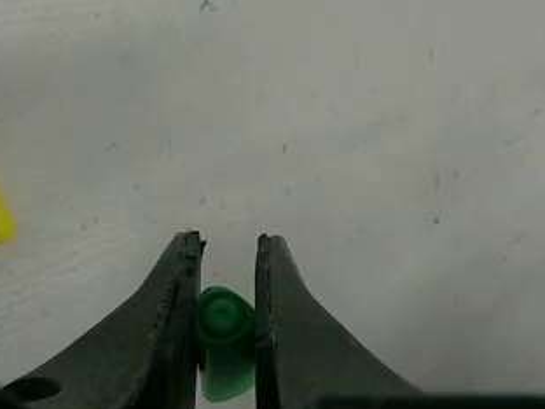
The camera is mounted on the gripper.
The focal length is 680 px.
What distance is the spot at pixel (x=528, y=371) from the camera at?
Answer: 42.3 centimetres
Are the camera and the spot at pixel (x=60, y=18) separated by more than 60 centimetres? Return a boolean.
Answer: false
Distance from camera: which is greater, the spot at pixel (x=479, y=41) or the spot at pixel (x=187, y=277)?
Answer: the spot at pixel (x=479, y=41)
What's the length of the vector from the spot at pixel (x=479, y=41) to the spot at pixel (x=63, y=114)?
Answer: 22.8 centimetres
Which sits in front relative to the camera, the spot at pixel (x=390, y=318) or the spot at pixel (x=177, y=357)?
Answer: the spot at pixel (x=177, y=357)
